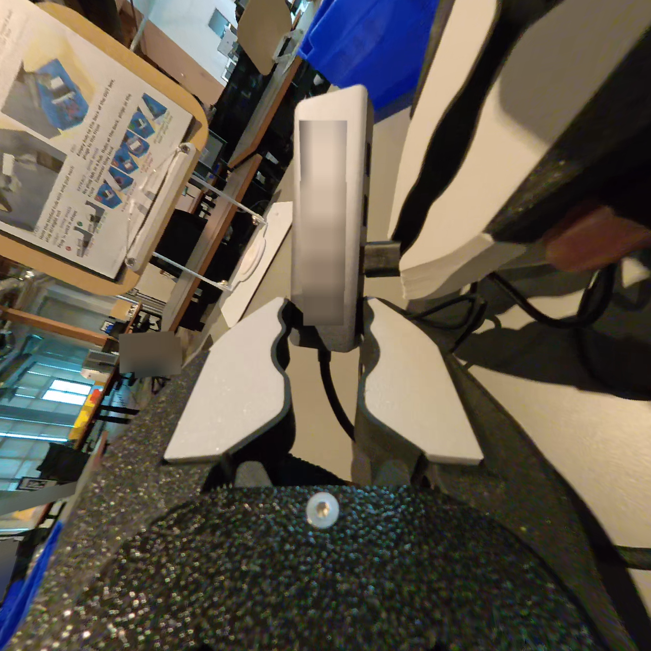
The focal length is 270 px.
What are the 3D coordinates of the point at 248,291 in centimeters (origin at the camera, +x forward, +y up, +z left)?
(43.9, 5.4, 12.4)

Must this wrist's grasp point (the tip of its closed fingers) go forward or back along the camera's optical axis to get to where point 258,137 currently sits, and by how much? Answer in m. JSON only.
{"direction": "forward", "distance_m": 1.293}

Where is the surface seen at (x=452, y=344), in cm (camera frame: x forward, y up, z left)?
(15.0, -1.0, -6.9)

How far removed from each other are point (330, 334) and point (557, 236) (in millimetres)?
82

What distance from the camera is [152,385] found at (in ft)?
15.523

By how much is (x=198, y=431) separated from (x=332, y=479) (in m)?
0.134

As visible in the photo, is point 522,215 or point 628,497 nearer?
point 522,215

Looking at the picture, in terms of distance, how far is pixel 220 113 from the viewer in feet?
6.527

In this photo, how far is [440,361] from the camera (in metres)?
0.091

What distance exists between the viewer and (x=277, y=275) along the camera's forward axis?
0.382m

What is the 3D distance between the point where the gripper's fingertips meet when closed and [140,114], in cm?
47.1

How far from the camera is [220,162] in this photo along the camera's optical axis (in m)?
2.047

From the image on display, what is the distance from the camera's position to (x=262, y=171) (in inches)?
70.41

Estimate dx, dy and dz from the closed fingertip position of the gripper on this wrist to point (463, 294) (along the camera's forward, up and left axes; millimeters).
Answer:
(10, 8, -78)

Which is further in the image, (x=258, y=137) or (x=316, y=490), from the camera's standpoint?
(x=258, y=137)

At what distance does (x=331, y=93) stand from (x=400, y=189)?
0.161 feet

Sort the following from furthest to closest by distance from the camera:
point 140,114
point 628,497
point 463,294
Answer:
1. point 140,114
2. point 463,294
3. point 628,497

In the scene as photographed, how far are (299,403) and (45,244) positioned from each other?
1.515ft

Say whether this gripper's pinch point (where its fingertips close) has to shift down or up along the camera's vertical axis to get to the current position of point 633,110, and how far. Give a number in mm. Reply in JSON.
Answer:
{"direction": "up", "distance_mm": 22}

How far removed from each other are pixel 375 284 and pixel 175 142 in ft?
1.358

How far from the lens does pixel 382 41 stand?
250mm

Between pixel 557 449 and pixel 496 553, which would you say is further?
pixel 557 449

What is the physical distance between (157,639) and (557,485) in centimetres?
7.6

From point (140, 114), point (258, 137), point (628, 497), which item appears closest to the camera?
point (628, 497)

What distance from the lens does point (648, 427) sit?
88 millimetres

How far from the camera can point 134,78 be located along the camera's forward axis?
383 millimetres

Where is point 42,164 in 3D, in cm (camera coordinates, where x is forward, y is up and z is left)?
(37.9, 22.3, 39.2)
